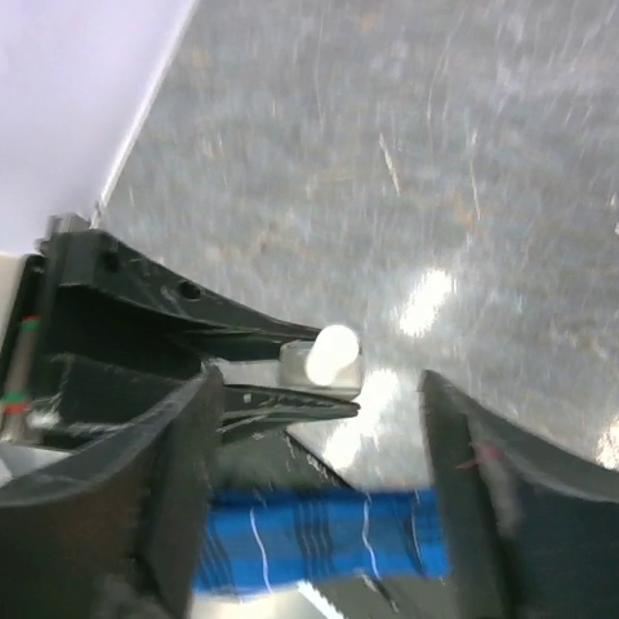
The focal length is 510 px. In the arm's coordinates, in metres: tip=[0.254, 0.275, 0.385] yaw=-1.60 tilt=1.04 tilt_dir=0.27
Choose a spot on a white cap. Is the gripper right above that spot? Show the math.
White cap: at (335, 348)
Spot straight below the gripper: (499, 367)
Error right in the picture: about -0.010 m
Error up in the picture: about 0.011 m
Picture right, in the arm's axes = (cos(yaw), sin(yaw)) = (cos(-1.60), sin(-1.60)) = (-0.029, -1.000)
Picture up, in the arm's axes = (-sin(yaw), cos(yaw)) = (1.000, -0.029)
Move = error right * picture right + error up * picture up = -0.010 * (-0.029, -1.000) + 0.011 * (1.000, -0.029) = (0.011, 0.010) m
Target = tip + move = (0.254, 0.275) + (0.011, 0.010) = (0.265, 0.285) m
Distance to move = sqrt(0.011^2 + 0.010^2) = 0.015 m
Lined up (within 0.02 m)? 0.015 < 0.02, so yes
